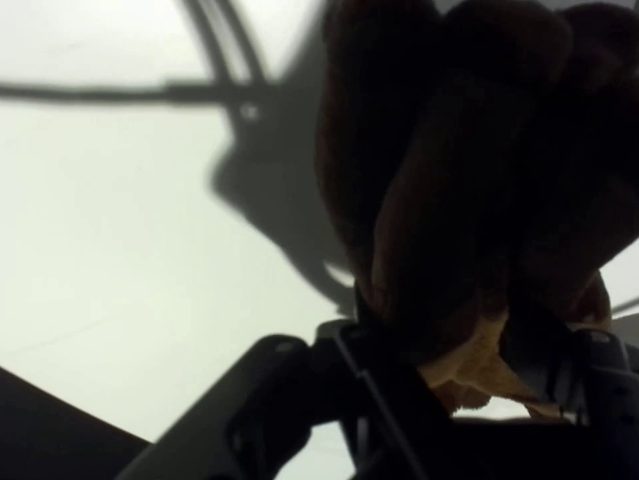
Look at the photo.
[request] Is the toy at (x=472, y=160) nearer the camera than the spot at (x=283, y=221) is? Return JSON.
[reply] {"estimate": true}
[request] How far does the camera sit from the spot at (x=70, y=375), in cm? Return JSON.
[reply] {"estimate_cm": 21.8}
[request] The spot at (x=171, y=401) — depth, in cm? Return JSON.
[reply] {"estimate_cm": 23.5}
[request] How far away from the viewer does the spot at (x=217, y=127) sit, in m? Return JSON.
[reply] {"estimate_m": 0.149}
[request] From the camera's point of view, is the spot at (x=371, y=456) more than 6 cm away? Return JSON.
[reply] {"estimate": true}
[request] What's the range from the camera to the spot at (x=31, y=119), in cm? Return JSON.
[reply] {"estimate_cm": 14.5}
